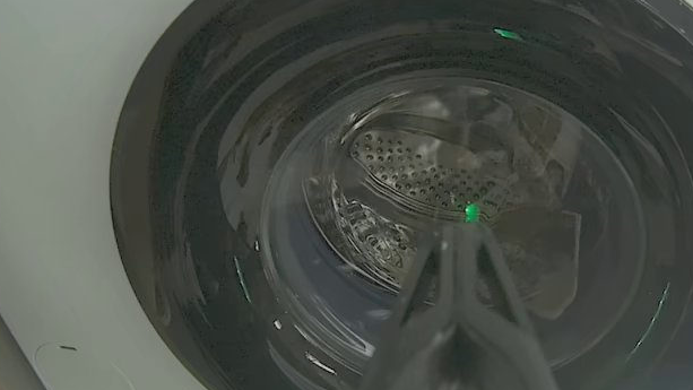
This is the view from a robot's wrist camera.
what is distance of the surface at (429, 68) to the camera
Answer:
About 36.0 centimetres
what is distance of the surface at (589, 88) to the camera
Answer:
About 33.1 centimetres
what is distance of the surface at (181, 81) to the camera
Answer:
About 40.5 centimetres
what is distance of the surface at (284, 66) to the camera
Answer:
About 37.9 centimetres
what is distance of the surface at (32, 360) to the camera
Answer:
About 64.2 centimetres
what is distance of the surface at (621, 150) to the camera
Answer:
About 35.1 centimetres
Is the gap between the camera and the surface at (95, 10) smaller than 20 centimetres? Answer yes or no.
Answer:
No
In three-dimensional space, how far apart are the surface at (95, 10) and the surface at (284, 66)?
Answer:
About 14.6 centimetres
